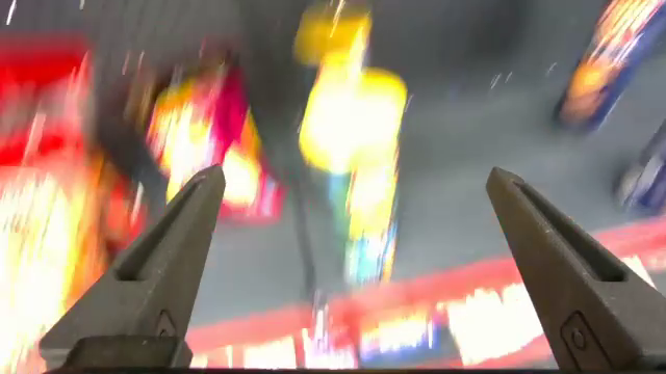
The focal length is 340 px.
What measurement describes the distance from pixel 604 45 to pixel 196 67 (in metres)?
0.502

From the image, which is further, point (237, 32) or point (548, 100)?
point (548, 100)

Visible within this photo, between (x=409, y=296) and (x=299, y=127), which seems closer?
(x=409, y=296)

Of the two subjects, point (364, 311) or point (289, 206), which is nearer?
point (364, 311)

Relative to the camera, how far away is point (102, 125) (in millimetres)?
485

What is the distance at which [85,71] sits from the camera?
0.440m

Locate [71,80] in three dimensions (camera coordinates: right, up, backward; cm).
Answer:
(-33.5, 14.6, -43.6)

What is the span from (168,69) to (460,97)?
0.449 metres

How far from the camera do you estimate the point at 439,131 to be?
523mm

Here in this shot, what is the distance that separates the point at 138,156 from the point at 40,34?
186 millimetres

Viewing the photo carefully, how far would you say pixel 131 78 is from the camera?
0.453m

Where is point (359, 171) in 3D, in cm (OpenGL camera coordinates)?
(2.0, 1.5, -24.2)

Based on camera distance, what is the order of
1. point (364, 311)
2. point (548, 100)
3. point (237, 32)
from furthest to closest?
point (548, 100) > point (237, 32) > point (364, 311)

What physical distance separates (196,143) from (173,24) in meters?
0.155

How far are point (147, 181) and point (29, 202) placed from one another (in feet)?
0.520

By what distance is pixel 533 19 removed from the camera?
0.512 m

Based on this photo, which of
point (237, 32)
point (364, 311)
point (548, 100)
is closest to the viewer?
point (364, 311)

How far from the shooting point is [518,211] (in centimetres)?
9.7

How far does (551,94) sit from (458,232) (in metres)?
0.325

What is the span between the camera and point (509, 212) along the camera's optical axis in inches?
4.03

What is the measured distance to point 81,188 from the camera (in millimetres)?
414

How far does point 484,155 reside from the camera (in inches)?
18.81

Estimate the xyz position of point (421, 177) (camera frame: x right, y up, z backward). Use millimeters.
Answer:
(125, 22, -467)
